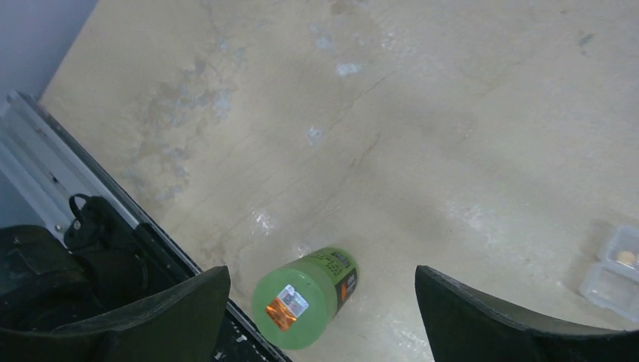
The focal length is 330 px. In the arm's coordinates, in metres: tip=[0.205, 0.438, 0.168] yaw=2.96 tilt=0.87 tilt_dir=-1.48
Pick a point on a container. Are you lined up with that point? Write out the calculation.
Container: at (302, 292)
Where the gripper would land if lowered vertically: (372, 241)
Offset right in the image ≈ -0.026 m
Offset up in the image ≈ -0.023 m
Image right, in the arm's axes = (cos(yaw), sin(yaw)) = (cos(2.96), sin(2.96)) = (-0.984, 0.181)
Image up, in the arm's axes = (-sin(yaw), cos(yaw)) = (-0.181, -0.984)
Move = offset right · image right + offset up · image up = -0.026 · (-0.984, 0.181) + (-0.023) · (-0.181, -0.984) = (0.030, 0.018) m
Goal = tip + move = (0.205, 0.438) + (0.030, 0.018) = (0.235, 0.456) m
Length of the move = √(0.030² + 0.018²) = 0.035 m
Lined up (within 0.02 m)? 0.035 ≥ 0.02, so no
